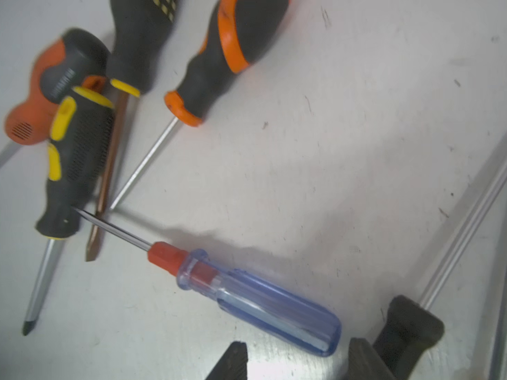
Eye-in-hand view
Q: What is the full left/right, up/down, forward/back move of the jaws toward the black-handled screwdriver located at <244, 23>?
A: About 0.017 m to the left, 0.112 m up and 0.059 m forward.
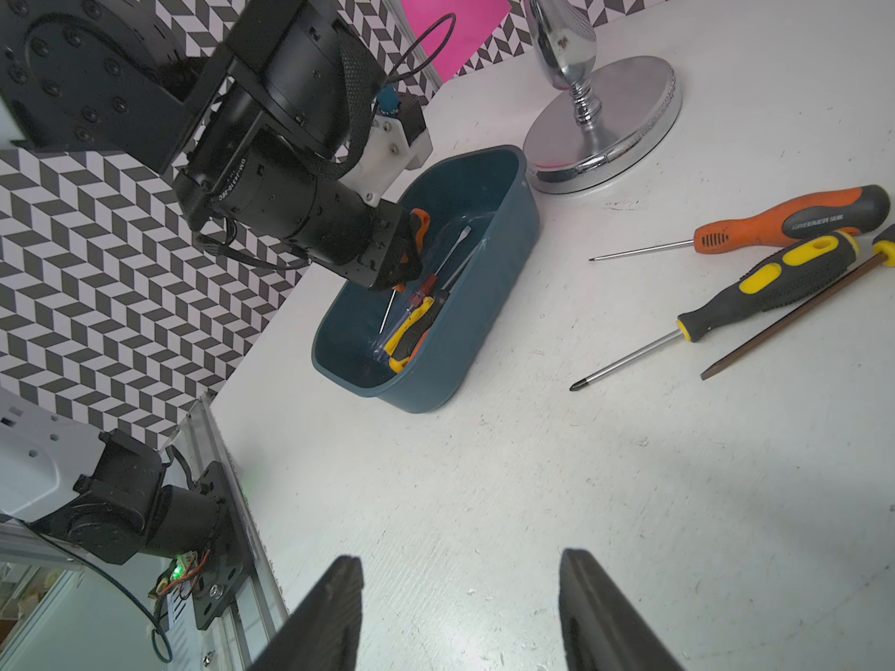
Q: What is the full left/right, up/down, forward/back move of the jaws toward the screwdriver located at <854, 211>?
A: About 0.205 m to the right, 0.063 m up and 0.133 m forward.
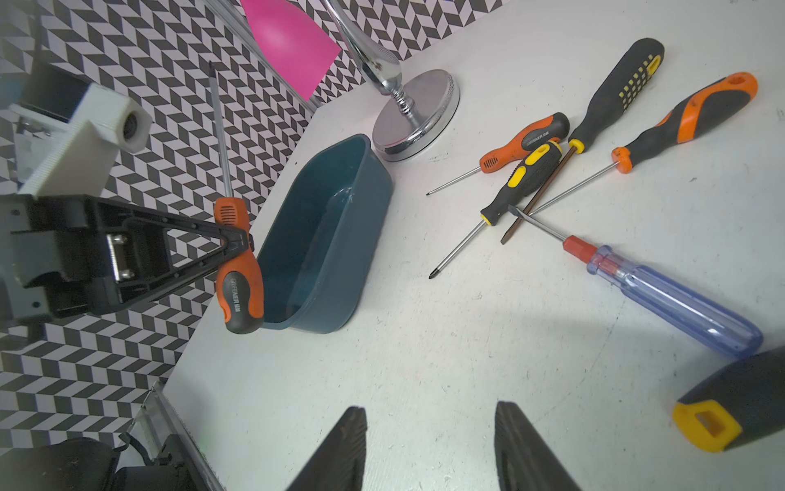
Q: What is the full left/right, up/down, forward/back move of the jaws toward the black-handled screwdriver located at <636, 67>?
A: About 0.169 m to the right, 0.115 m up and 0.186 m forward.
